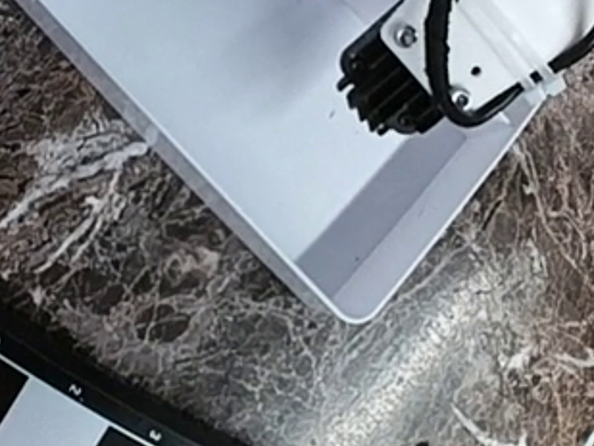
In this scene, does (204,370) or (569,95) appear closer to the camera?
(204,370)

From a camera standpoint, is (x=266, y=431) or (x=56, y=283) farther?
(x=266, y=431)

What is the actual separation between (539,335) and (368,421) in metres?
0.091

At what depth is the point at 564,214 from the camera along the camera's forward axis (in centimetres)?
29.7

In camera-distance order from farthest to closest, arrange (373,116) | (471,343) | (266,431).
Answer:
1. (471,343)
2. (266,431)
3. (373,116)

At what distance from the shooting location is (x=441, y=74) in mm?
182

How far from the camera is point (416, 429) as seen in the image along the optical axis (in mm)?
268

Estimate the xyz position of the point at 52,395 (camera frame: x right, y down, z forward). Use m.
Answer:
(-0.081, 0.060, 0.208)

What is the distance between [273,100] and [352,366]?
0.109 m

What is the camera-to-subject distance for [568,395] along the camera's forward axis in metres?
0.295

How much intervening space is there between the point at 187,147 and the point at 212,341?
0.238 feet

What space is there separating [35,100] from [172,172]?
0.057 m

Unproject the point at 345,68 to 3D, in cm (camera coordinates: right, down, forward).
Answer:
(1.5, -4.6, 19.4)

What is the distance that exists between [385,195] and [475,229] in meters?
0.047

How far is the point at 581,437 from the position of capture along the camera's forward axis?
0.978ft

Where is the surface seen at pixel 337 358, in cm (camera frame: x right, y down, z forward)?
(1.6, 5.4, 25.8)

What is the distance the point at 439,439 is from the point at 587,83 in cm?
18.4

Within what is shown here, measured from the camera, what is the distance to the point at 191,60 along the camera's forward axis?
0.240 metres

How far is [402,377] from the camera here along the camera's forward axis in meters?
0.267

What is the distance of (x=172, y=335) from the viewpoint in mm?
237

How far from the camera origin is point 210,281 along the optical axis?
242 millimetres

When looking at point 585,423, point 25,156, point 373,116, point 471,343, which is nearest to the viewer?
point 373,116

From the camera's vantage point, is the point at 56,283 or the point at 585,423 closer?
the point at 56,283
